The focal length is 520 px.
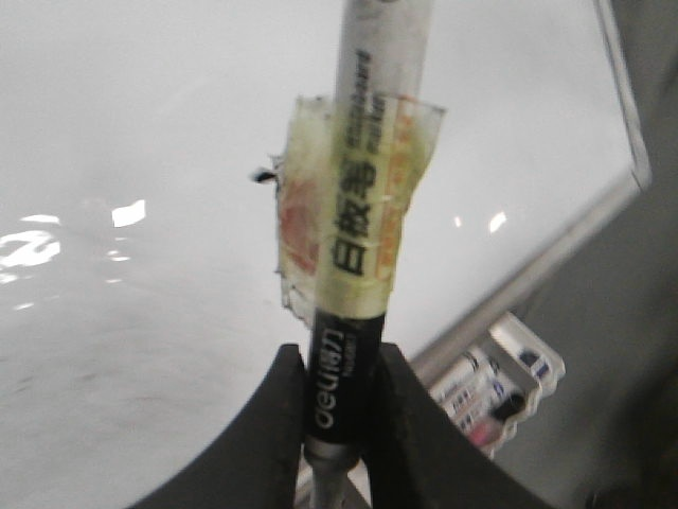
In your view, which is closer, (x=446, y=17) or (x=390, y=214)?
(x=390, y=214)

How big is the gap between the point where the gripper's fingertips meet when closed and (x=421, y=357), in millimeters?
172

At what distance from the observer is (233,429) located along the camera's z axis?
7.9 centimetres

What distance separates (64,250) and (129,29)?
0.263 ft

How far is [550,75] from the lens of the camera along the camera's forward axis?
0.361m

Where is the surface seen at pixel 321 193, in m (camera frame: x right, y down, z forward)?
(-0.003, -0.006, 0.085)

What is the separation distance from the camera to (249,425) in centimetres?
8.0

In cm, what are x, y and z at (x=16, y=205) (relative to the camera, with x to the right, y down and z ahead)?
(-10.0, -0.9, 16.4)

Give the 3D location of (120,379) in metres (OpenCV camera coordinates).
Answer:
(-0.076, 0.050, 0.182)

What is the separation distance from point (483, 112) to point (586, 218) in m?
0.138

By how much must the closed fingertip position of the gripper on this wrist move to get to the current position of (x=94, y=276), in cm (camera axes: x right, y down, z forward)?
(-8.2, -1.9, 6.1)

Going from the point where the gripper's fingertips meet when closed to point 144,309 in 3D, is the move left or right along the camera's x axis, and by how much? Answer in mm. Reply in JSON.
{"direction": "left", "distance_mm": 69}

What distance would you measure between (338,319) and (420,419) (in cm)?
2.0

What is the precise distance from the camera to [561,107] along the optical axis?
1.212ft

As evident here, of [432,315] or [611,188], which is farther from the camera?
[611,188]

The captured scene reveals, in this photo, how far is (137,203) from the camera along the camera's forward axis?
186 millimetres

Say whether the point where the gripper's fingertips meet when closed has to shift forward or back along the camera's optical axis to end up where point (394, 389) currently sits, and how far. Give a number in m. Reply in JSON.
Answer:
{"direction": "back", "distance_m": 0.024}

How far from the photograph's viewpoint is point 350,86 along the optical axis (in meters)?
0.079

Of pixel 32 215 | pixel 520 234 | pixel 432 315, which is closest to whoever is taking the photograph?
pixel 32 215

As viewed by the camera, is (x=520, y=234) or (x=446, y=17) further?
(x=520, y=234)

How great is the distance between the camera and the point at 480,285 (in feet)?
1.021

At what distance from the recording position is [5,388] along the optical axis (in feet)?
0.529

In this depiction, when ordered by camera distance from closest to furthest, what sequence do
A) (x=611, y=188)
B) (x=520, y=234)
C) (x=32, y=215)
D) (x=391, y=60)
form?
1. (x=391, y=60)
2. (x=32, y=215)
3. (x=520, y=234)
4. (x=611, y=188)

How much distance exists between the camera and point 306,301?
94 mm

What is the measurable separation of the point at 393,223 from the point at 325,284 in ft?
0.050

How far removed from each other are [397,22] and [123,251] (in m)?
0.141

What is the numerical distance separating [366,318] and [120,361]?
0.421ft
